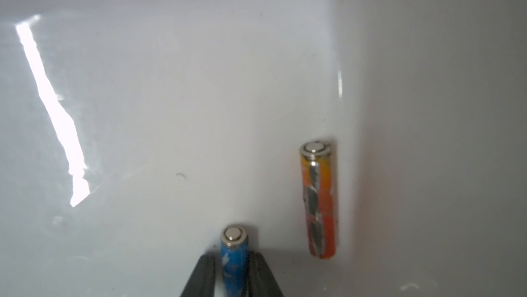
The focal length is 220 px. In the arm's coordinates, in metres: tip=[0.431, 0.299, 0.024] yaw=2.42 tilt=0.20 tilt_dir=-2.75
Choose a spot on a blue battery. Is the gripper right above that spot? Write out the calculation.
Blue battery: at (233, 235)
Spot straight below the gripper: (233, 265)
Gap right in the image ≈ 0.000 m
Gap up in the image ≈ 0.018 m
Image right, in the arm's axes = (cos(yaw), sin(yaw)) = (cos(2.42), sin(2.42)) = (-0.751, 0.661)
Image up, in the arm's axes = (-sin(yaw), cos(yaw)) = (-0.661, -0.751)
Move = gap right × image right + gap up × image up = 0.000 × (-0.751, 0.661) + 0.018 × (-0.661, -0.751) = (-0.012, -0.014) m
Target = tip + move = (0.431, 0.299) + (-0.012, -0.014) = (0.419, 0.285) m
Length of the move = √((-0.012)² + (-0.014)²) = 0.018 m
Lined up (within 0.02 m)? 0.018 < 0.02, so yes
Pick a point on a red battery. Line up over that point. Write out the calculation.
Red battery: at (316, 151)
Spot straight below the gripper: (233, 265)
Gap right in the image ≈ 0.028 m
Gap up in the image ≈ 0.050 m
Image right, in the arm's axes = (cos(yaw), sin(yaw)) = (cos(2.42), sin(2.42)) = (-0.751, 0.661)
Image up, in the arm's axes = (-sin(yaw), cos(yaw)) = (-0.661, -0.751)
Move = gap right × image right + gap up × image up = 0.028 × (-0.751, 0.661) + 0.050 × (-0.661, -0.751) = (-0.054, -0.019) m
Target = tip + move = (0.431, 0.299) + (-0.054, -0.019) = (0.377, 0.280) m
Length of the move = √((-0.054)² + (-0.019)²) = 0.057 m
Lined up to begin with (within 0.02 m)? 0.057 ≥ 0.02, so no
